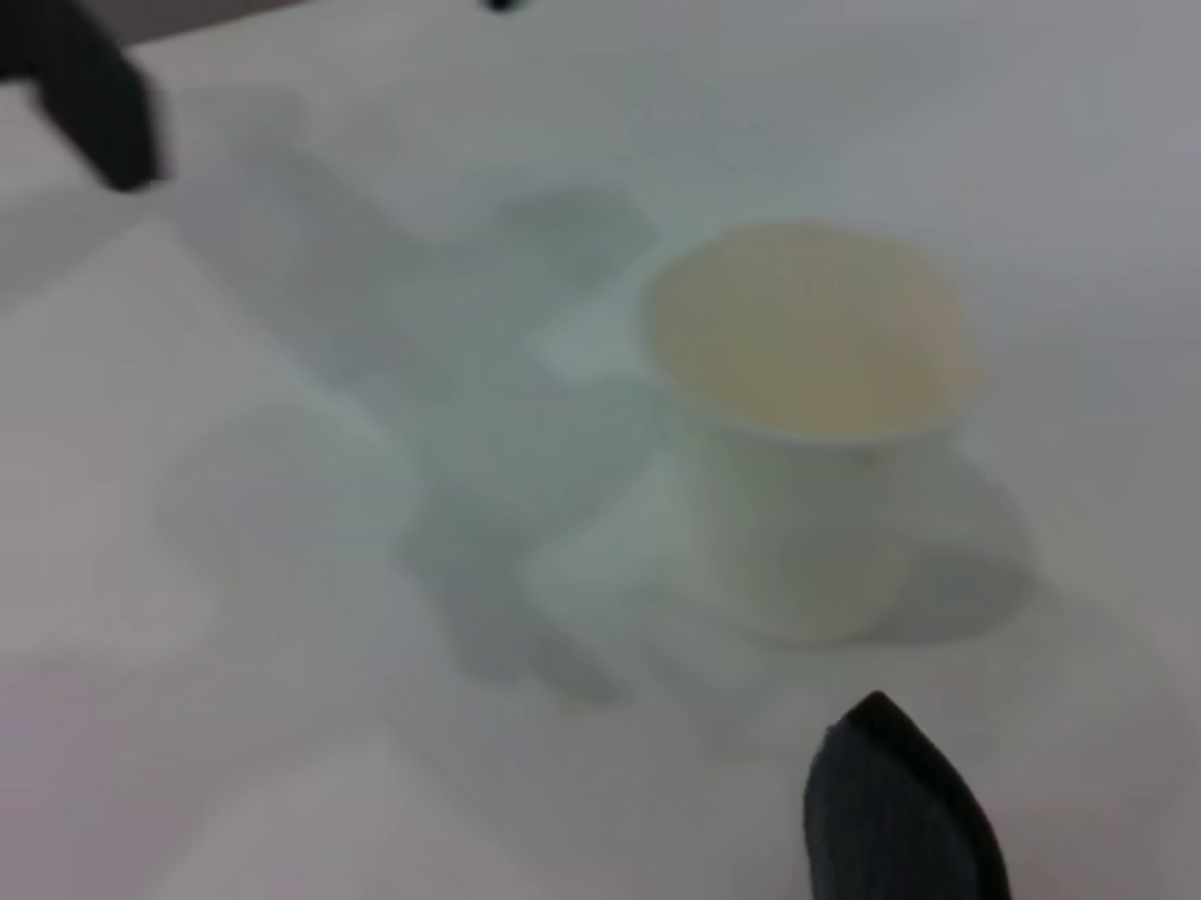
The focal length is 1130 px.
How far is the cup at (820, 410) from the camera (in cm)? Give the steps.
Actual size ≈ 10.6 cm
Endpoints: (782, 223), (865, 629)
Size in pixels = √((865 - 782)² + (629 - 223)²) = 414 px
Depth = focal length × actual size / size in pixels = 1130 × 10.6 / 414 = 28.9 cm
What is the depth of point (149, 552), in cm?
32.6
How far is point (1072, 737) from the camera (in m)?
0.269
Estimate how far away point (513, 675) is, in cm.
29.0
